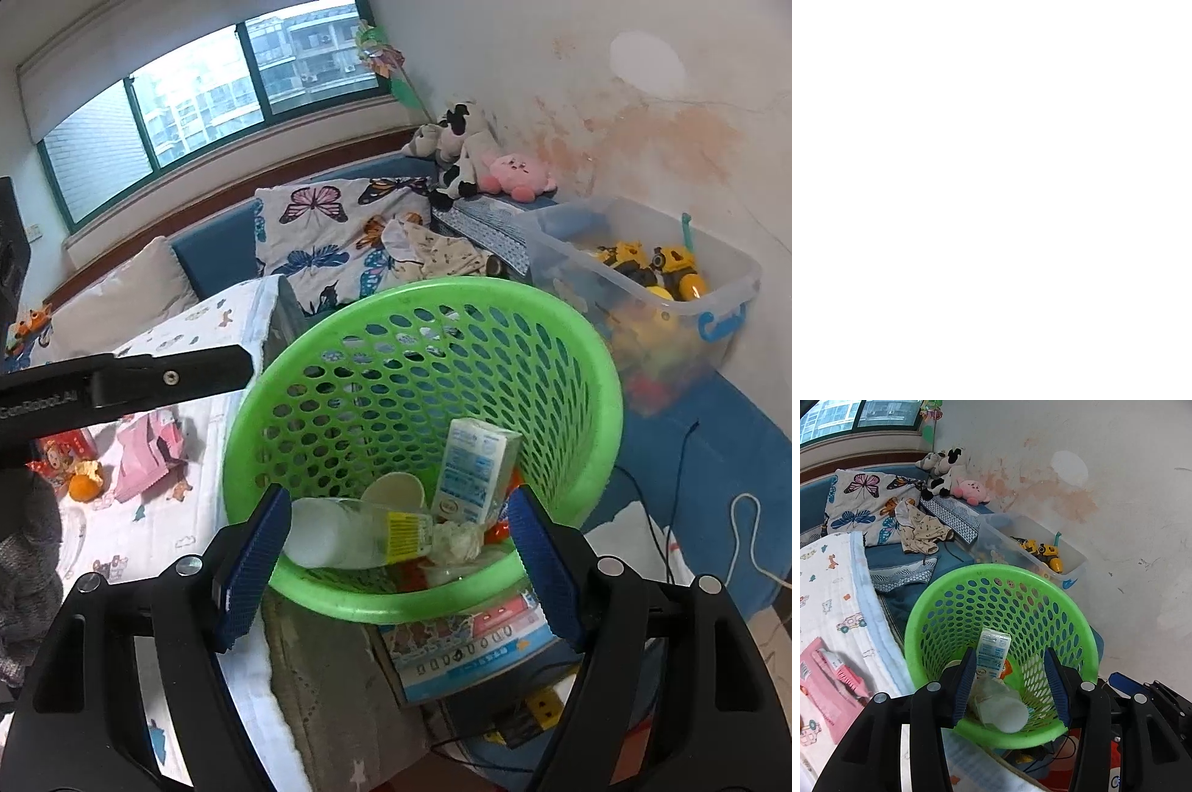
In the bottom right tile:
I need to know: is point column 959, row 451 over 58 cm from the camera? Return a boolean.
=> True
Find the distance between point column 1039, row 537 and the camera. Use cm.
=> 86.3 cm
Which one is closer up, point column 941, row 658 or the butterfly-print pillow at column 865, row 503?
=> Point column 941, row 658
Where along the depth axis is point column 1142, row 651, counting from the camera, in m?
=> 0.683 m
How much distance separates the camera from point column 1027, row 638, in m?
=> 0.393 m
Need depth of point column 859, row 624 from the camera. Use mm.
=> 206 mm
